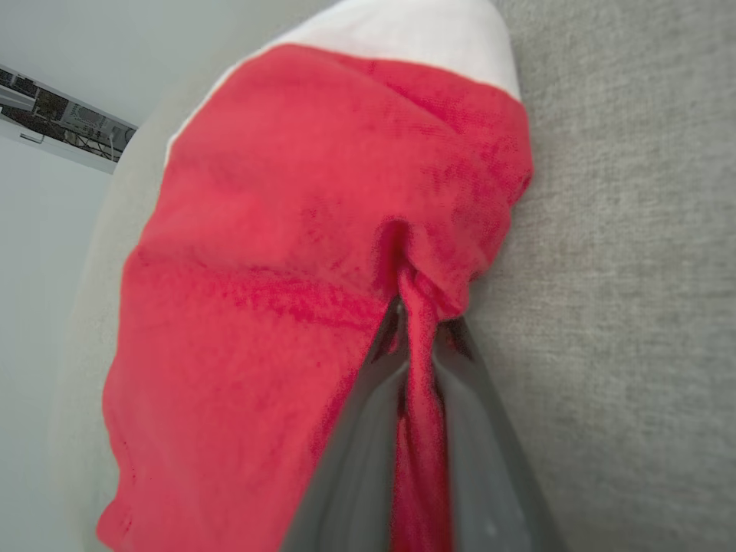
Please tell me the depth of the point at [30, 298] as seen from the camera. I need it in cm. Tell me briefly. In this image, the depth of the point at [30, 298] is roughly 84.7 centimeters.
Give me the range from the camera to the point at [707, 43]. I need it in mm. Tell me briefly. The point at [707, 43] appears at a camera distance of 80 millimeters.
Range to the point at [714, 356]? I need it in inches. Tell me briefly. The estimated depth of the point at [714, 356] from the camera is 2.6 inches.
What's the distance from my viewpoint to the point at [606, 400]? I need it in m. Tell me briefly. The estimated depth of the point at [606, 400] from the camera is 0.077 meters.
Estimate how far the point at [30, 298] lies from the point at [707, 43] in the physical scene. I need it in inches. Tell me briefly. The real-world distance between the point at [707, 43] and the point at [30, 298] is approximately 43.6 inches.
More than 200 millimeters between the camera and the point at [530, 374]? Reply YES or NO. NO
